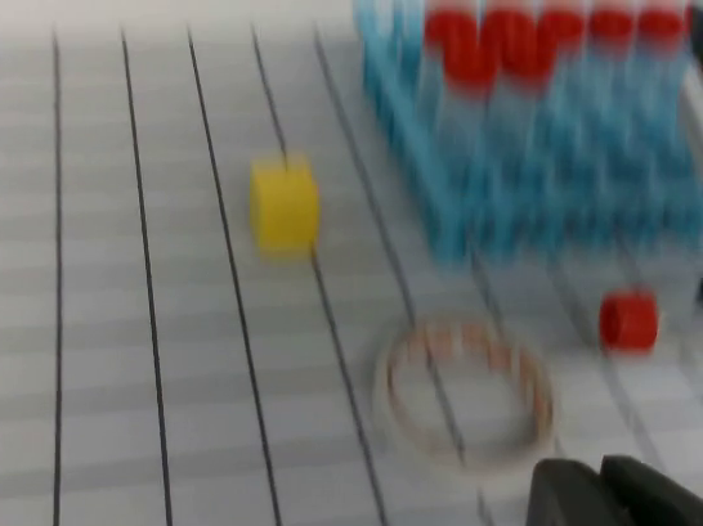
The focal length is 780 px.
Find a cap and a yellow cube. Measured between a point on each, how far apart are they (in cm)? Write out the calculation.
Cap: at (630, 318), depth ≈ 44.8 cm
Yellow cube: at (283, 185), depth ≈ 48.5 cm
Difference across the image ≈ 21.4 cm
Depth difference = 48.5 − 44.8 = 3.7 cm
Total distance = √(difference across the image² + depth difference²) = √(21.4² + 3.7²) = 21.7 cm
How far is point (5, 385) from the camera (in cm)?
41.2
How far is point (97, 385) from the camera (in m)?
0.418
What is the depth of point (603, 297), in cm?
50.8
